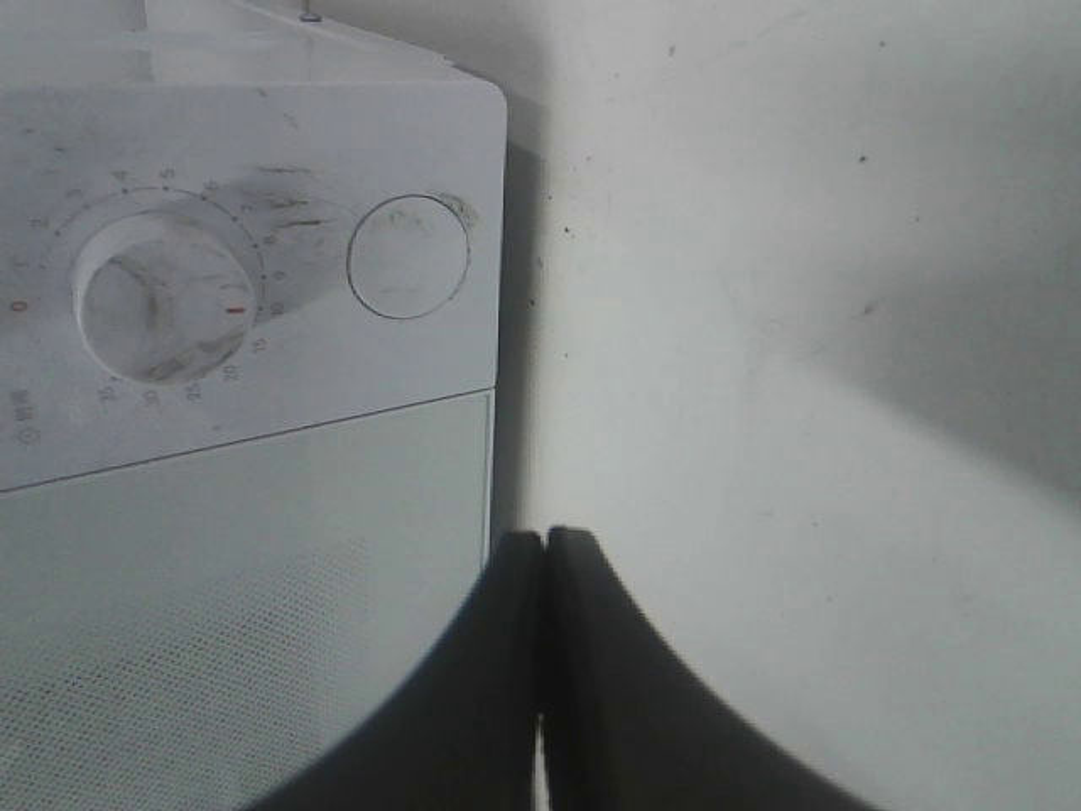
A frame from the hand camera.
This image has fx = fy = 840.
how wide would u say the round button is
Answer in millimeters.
about 35 mm
